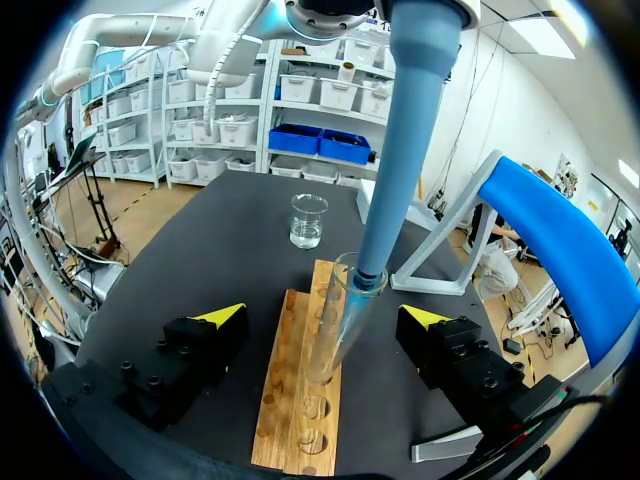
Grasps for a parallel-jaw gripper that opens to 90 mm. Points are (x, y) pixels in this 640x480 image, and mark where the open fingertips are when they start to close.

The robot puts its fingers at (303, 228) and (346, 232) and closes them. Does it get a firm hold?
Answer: No

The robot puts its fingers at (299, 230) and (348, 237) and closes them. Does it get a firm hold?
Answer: No

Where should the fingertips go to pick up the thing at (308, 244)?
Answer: [[285, 214], [330, 220]]

